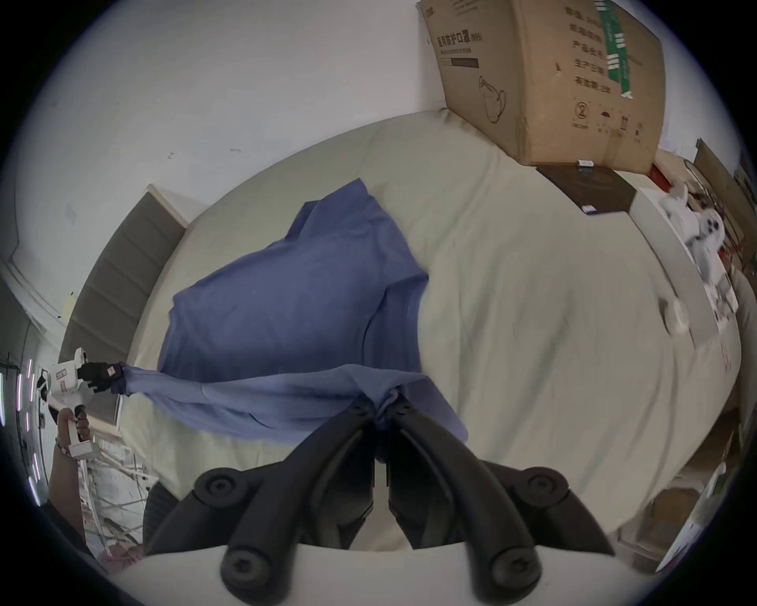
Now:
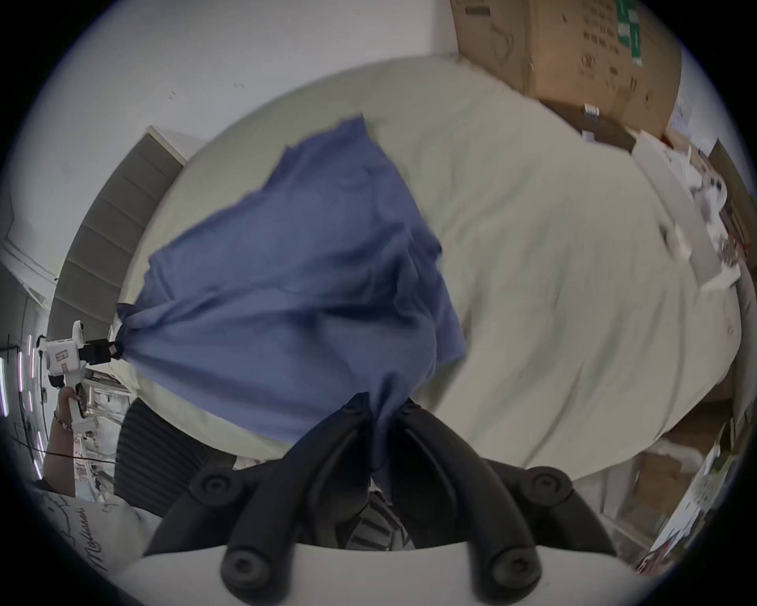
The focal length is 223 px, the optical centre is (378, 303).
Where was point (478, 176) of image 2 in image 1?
[487, 311]
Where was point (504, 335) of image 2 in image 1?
hidden
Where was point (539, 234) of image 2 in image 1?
[542, 374]
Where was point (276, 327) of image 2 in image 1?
hidden
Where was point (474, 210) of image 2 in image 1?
[483, 357]
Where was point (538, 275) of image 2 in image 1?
[537, 418]
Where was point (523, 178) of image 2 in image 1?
[530, 305]
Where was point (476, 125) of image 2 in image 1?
[482, 231]
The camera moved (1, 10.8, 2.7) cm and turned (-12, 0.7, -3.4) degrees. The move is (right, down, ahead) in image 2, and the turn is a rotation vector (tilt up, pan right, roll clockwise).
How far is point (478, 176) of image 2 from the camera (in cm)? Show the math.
Match in image 1: (487, 311)
Lens distortion: too large to triangulate
Estimated depth: about 20.6 cm
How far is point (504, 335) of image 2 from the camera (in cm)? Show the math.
Match in image 1: hidden, so can't triangulate
Estimated depth: about 15.0 cm
